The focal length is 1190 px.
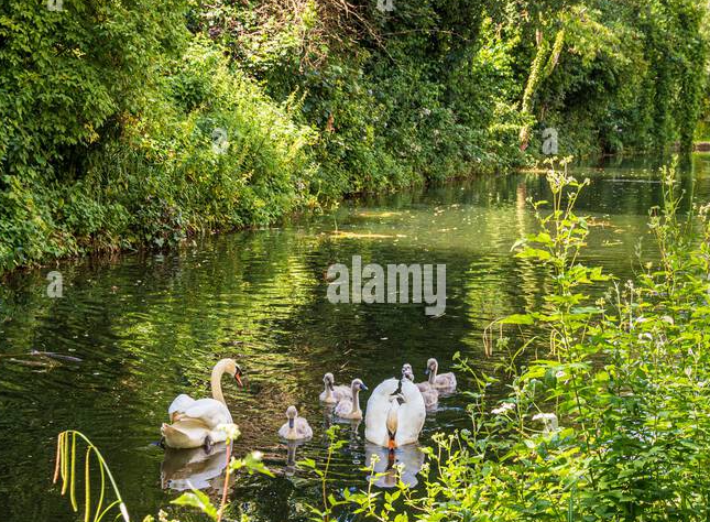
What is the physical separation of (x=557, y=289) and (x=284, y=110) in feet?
69.4

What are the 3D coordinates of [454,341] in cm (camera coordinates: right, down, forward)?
(112, 92, 1339)

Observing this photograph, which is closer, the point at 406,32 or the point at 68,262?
the point at 68,262

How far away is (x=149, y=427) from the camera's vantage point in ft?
31.9

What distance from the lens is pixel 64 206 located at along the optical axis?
1870cm

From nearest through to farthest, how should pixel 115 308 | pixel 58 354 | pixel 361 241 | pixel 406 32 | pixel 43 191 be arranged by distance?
pixel 58 354
pixel 115 308
pixel 43 191
pixel 361 241
pixel 406 32

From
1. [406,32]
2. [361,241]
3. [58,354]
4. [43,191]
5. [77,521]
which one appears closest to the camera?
[77,521]

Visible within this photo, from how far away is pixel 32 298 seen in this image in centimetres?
1534

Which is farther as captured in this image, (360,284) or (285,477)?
(360,284)

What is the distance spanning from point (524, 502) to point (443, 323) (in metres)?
9.29

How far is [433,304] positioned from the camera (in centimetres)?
1588

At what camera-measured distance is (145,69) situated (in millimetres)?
19091

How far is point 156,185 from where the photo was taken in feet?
67.8

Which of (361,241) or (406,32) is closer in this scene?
(361,241)

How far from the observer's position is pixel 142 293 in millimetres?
16078

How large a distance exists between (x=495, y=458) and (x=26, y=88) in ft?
36.8

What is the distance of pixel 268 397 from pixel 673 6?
2160 inches

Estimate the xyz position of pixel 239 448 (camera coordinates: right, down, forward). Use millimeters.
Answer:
(-899, 1461, 9194)

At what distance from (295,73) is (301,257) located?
10.3 metres

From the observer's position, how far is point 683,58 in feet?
207

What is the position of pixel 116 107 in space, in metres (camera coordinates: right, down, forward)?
(-3.74, -2.40, 18.95)

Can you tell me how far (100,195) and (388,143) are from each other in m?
16.5

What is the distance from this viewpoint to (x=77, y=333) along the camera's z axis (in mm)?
13273
